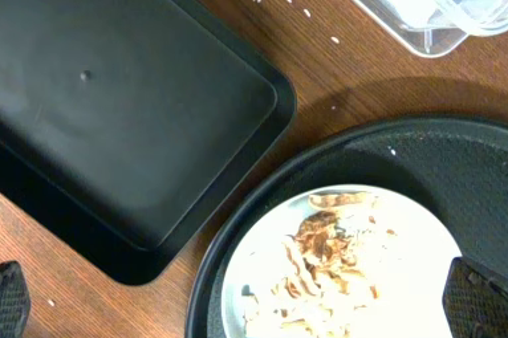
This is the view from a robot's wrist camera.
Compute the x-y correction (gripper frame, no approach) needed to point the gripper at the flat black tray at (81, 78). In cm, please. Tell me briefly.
Move 12.0 centimetres left and 3.5 centimetres down.
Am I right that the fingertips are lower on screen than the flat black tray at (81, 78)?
Yes.
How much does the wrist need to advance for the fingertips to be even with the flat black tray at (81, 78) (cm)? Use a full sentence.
In the pointing direction, the distance still to close between the jaws and the flat black tray at (81, 78) is 23.9 centimetres.
